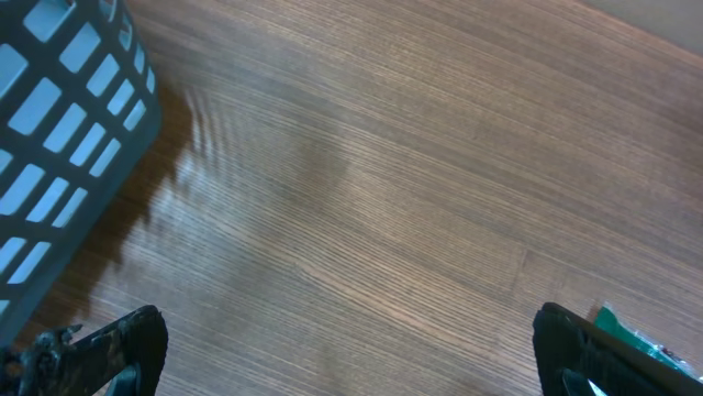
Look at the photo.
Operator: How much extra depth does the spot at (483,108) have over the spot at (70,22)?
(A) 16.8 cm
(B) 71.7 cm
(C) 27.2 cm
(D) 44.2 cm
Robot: (A) 16.8 cm
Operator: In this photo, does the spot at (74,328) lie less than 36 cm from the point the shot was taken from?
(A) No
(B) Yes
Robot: (B) Yes
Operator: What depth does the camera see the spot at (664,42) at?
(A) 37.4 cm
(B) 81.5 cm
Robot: (A) 37.4 cm
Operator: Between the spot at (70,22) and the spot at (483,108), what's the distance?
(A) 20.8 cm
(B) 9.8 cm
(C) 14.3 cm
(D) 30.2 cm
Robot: (D) 30.2 cm
